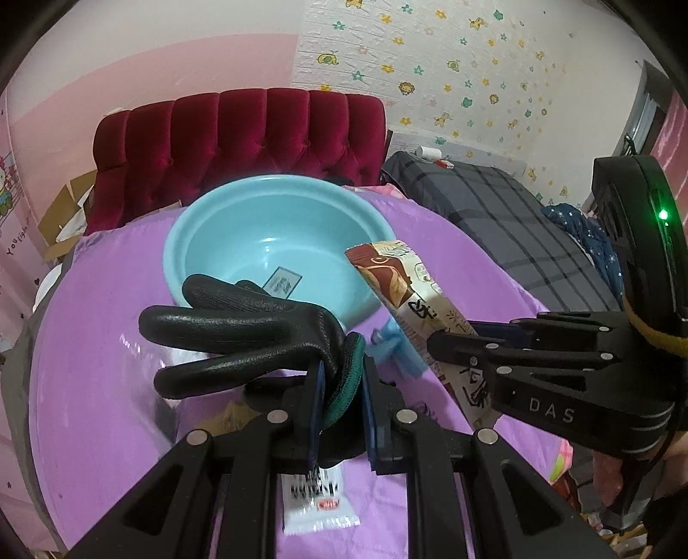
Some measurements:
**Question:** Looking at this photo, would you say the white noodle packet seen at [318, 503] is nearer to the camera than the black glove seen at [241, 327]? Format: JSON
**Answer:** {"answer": false}

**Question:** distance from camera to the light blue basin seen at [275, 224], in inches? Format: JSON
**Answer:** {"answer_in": 15.2}

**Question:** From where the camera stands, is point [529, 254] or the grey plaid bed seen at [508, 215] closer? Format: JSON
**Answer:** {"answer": "point [529, 254]"}

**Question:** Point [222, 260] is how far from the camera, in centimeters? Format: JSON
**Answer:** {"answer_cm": 34.3}

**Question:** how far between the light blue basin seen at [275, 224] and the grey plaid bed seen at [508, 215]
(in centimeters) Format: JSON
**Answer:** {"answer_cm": 130.7}

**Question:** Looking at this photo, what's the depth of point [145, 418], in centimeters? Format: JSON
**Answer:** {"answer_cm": 20.8}

